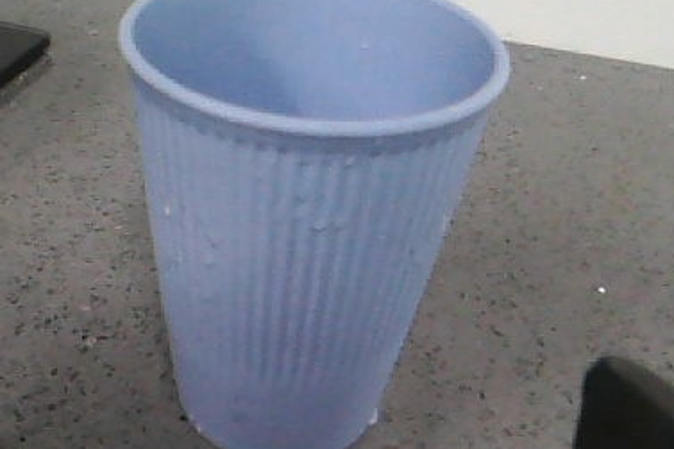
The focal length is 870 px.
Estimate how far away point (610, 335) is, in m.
0.275
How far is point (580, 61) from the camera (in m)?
0.440
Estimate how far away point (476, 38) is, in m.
0.192
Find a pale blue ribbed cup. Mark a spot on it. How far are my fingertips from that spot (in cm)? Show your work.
Where the fingertips would meet: pixel (269, 426), depth ≈ 11.7 cm
Pale blue ribbed cup: pixel (315, 101), depth ≈ 22.2 cm
Ahead = object depth − fingertip depth = 22.2 − 11.7 = 10.5 cm
Right of the fingertips ≈ 1.2 cm
Down from the fingertips ≈ -5.4 cm
Total distance = √(ahead² + right² + down²) = √(10.5² + 1.2² + (-5.4)²) = 11.9 cm
